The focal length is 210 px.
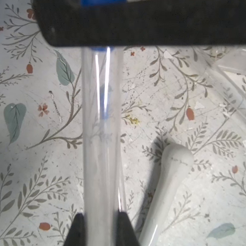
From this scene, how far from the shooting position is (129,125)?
19.2 cm

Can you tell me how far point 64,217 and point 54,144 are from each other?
0.059 metres

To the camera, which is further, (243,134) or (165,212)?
(243,134)

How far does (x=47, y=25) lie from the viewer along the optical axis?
6.1 cm

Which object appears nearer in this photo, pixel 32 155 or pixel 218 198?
pixel 32 155

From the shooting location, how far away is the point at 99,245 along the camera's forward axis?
0.281ft

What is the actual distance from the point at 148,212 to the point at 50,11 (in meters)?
0.174

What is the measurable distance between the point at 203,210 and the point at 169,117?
8.1cm

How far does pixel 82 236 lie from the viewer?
0.263 feet

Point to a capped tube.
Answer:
(101, 128)

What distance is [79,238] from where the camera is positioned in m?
0.079

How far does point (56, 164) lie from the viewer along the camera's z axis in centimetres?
18.1

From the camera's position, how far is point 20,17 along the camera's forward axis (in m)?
0.180

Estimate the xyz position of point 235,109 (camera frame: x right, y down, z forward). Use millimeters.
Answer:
(103, -13, 207)

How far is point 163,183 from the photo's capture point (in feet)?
0.587

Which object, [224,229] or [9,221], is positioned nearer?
[9,221]

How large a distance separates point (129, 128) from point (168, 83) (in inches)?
2.11

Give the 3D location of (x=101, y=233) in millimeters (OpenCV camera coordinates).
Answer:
(-9, 40, 86)
